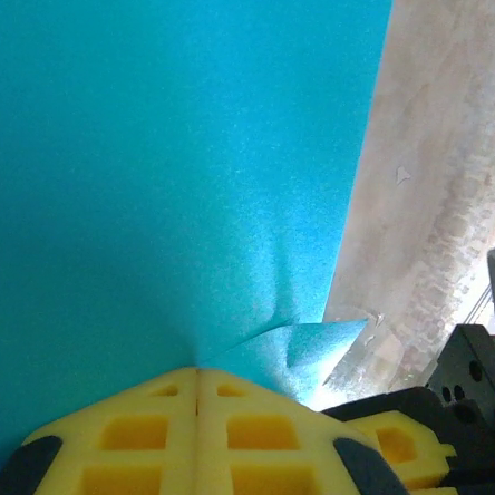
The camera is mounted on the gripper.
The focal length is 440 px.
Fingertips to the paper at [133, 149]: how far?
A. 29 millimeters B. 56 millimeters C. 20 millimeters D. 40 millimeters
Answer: B
